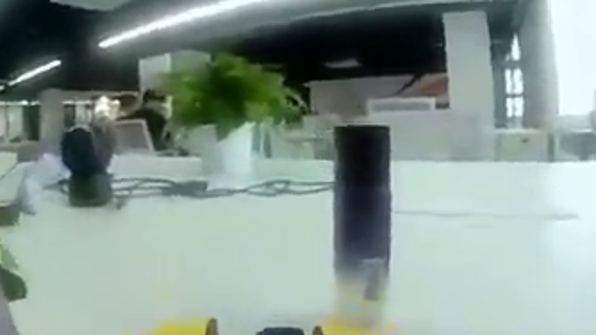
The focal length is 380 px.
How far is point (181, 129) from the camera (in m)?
0.953
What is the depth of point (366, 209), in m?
0.206
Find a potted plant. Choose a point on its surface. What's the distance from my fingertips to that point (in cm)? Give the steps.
Where the fingertips would meet: at (312, 300), depth ≈ 12.8 cm
Potted plant: at (222, 97), depth ≈ 90.9 cm
Forward = object depth - fingertip depth = 90.9 - 12.8 = 78.1 cm
Right of the fingertips ≈ -15.3 cm
Down from the fingertips ≈ -17.5 cm
Distance = √(forward² + right² + down²) = √(78.1² + (-15.3)² + (-17.5)²) = 81.5 cm
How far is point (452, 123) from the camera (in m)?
1.346
